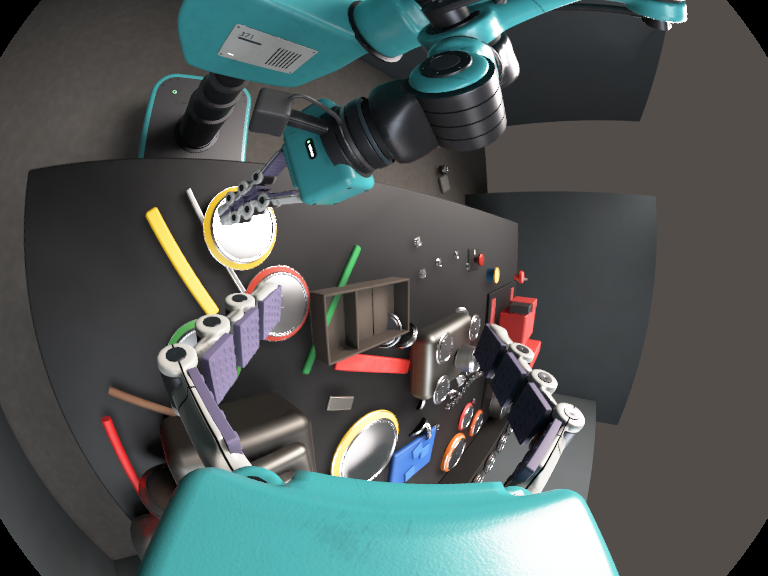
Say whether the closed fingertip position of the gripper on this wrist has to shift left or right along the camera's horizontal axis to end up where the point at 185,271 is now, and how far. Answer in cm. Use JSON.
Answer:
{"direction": "left", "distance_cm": 33.2}

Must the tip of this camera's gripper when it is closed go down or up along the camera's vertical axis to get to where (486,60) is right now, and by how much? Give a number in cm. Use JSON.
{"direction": "up", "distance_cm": 17.3}

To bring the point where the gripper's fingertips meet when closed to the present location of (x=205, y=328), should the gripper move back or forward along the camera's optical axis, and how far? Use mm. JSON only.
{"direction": "back", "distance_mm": 63}

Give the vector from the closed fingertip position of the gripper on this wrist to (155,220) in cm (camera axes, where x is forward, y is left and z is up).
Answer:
(16.6, 36.6, 12.8)

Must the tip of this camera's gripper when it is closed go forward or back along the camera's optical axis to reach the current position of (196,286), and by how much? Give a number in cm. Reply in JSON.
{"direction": "forward", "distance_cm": 23.6}

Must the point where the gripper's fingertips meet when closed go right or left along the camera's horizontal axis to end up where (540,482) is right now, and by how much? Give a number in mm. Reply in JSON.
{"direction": "right", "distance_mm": 48}

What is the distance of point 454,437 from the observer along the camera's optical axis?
4.478 feet

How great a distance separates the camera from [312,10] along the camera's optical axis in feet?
0.872

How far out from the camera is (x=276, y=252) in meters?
0.514

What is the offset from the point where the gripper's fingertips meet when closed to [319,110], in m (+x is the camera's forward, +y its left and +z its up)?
(0.029, 0.051, 0.160)

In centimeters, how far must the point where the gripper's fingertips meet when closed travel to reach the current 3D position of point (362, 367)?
61.5

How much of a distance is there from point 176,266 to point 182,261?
14mm

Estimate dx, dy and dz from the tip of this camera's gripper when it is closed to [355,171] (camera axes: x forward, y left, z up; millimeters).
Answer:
(45, 21, 109)

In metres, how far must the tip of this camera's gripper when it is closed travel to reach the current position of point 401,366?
0.764

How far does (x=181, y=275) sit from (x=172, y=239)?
0.205 feet

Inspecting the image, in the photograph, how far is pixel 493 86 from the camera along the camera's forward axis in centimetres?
13.2

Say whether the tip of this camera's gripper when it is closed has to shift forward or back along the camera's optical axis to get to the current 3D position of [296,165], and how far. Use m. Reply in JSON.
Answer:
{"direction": "forward", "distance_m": 0.049}

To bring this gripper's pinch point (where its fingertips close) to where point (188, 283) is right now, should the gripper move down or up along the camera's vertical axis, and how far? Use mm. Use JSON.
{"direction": "up", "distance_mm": 27}

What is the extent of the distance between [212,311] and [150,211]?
0.679 feet

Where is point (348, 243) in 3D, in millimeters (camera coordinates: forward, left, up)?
(660, 88, 110)
